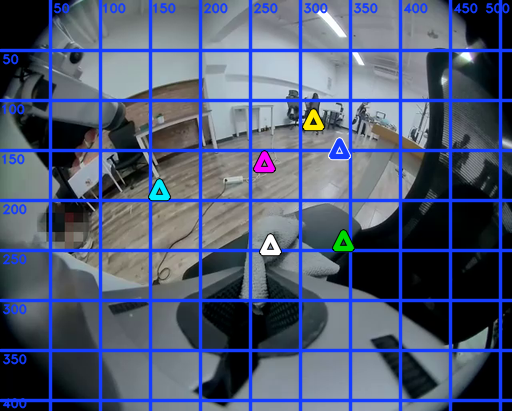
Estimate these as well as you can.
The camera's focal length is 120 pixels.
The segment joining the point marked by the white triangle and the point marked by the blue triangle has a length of 3.10 m.
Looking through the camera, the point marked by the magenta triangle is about 1.71 m away.
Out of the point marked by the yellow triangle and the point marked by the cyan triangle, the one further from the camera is the point marked by the yellow triangle.
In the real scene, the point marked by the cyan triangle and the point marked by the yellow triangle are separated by 3.88 m, point to point.
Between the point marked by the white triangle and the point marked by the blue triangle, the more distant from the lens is the point marked by the blue triangle.
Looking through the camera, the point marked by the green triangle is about 0.13 m away.
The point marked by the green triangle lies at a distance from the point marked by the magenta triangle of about 1.73 m.
